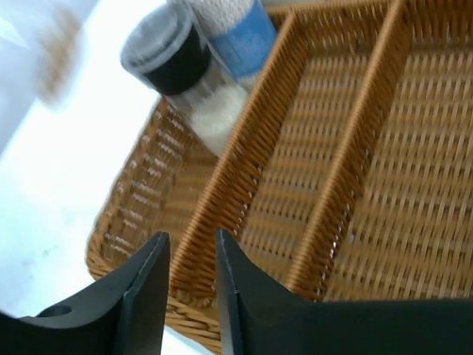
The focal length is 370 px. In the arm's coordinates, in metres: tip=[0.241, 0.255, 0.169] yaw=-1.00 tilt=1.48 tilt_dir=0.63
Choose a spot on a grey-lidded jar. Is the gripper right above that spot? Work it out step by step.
Grey-lidded jar: at (233, 17)
Where the gripper would land: (309, 317)
Error right in the picture: about 0.011 m (as if seen from straight overhead; perspective puts the point's pixel left of the landing spot)
Error up in the picture: about 0.193 m
Picture right, in the arm's axes = (cos(yaw), sin(yaw)) = (cos(-1.00), sin(-1.00)) = (0.540, -0.841)
Picture up, in the arm's axes = (-sin(yaw), cos(yaw)) = (0.841, 0.540)
Move = error right * picture right + error up * picture up = 0.011 * (0.540, -0.841) + 0.193 * (0.841, 0.540) = (0.168, 0.095) m
New position = tip + move = (0.241, 0.255) + (0.168, 0.095) = (0.409, 0.350) m
Distance to move = sqrt(0.168^2 + 0.095^2) = 0.193 m
Lined up (within 0.02 m)? 0.193 >= 0.02, so no
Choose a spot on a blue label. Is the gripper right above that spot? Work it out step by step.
Blue label: at (243, 49)
Where the gripper would land: (309, 317)
Error right in the picture: about 0.005 m (as if seen from straight overhead; perspective puts the point's pixel left of the landing spot)
Error up in the picture: about 0.193 m
Picture right, in the arm's axes = (cos(yaw), sin(yaw)) = (cos(-1.00), sin(-1.00)) = (0.540, -0.841)
Picture up, in the arm's axes = (-sin(yaw), cos(yaw)) = (0.841, 0.540)
Move = error right * picture right + error up * picture up = 0.005 * (0.540, -0.841) + 0.193 * (0.841, 0.540) = (0.165, 0.100) m
New position = tip + move = (0.241, 0.255) + (0.165, 0.100) = (0.406, 0.355) m
Distance to move = sqrt(0.165^2 + 0.100^2) = 0.193 m
Lined up (within 0.02 m)? 0.193 >= 0.02, so no
